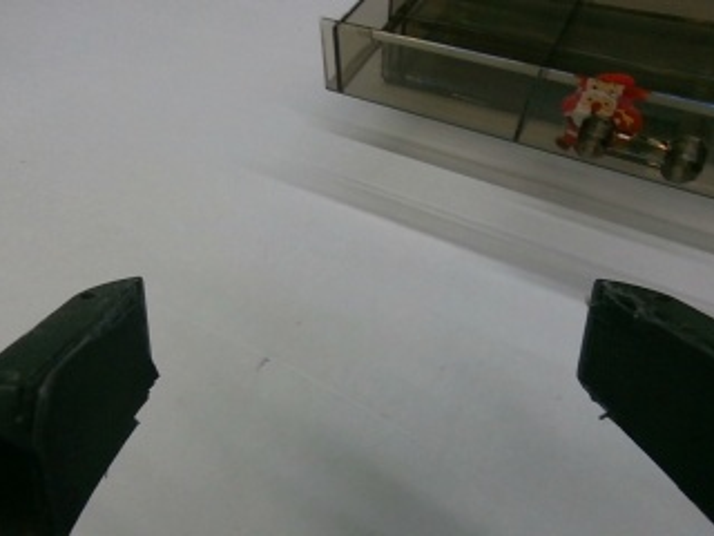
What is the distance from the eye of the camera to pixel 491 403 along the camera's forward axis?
15.1cm

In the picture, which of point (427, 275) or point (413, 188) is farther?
point (413, 188)

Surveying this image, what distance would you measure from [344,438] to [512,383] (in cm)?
5.5

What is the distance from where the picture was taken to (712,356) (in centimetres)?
7.1

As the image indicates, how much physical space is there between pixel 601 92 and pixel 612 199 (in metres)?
0.067

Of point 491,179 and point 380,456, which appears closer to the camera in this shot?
point 380,456

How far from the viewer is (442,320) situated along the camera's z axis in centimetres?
16.9

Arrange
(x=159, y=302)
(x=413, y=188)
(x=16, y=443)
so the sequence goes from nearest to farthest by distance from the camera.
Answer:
(x=16, y=443) → (x=159, y=302) → (x=413, y=188)

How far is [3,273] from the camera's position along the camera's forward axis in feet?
0.586

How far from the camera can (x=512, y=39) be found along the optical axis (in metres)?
0.233

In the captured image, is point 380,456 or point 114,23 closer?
point 380,456

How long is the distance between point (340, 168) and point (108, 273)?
107 mm

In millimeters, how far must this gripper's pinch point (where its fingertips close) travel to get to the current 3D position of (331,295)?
63

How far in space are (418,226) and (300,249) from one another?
0.158 ft

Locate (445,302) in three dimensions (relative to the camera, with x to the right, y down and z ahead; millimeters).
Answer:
(31, 12, 174)

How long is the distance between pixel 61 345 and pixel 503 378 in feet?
0.424

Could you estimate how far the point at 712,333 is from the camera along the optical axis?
75 millimetres

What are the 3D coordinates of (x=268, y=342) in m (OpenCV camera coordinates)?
(-0.030, 0.025, 0.162)

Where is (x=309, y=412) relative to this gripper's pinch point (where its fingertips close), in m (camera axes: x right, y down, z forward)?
(-0.015, 0.038, 0.035)

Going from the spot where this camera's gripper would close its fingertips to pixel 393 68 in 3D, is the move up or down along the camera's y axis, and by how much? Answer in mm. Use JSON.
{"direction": "up", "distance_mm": 80}

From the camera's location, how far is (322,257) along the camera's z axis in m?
0.186

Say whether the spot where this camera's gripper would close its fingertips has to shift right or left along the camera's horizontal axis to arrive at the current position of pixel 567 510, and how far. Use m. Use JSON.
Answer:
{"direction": "right", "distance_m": 0.056}

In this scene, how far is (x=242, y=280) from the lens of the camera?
179 millimetres

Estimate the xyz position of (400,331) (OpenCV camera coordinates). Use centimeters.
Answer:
(1.4, 2.2, 16.6)

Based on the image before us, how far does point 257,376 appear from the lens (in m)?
0.154

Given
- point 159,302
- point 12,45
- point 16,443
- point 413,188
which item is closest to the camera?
point 16,443

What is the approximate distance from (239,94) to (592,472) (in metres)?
0.229
